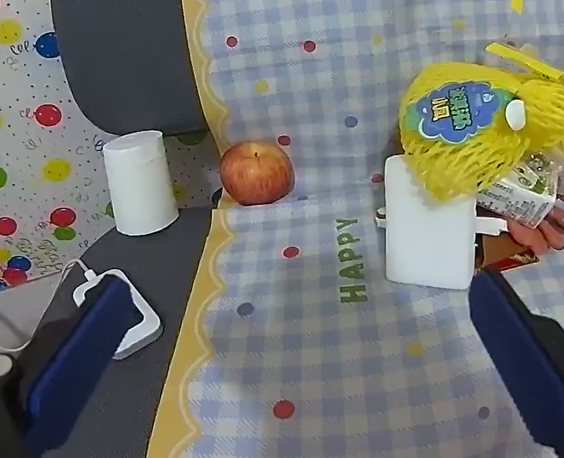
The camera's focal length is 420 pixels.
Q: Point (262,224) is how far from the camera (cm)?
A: Somewhere near 45.5 cm.
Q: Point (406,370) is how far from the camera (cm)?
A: Somewhere near 28.4 cm.
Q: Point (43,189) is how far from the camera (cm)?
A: Somewhere near 60.8 cm.
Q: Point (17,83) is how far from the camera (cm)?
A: Somewhere near 49.2 cm.
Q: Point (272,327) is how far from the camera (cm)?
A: Somewhere near 34.6 cm.
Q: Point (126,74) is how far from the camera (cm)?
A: Somewhere near 43.1 cm.
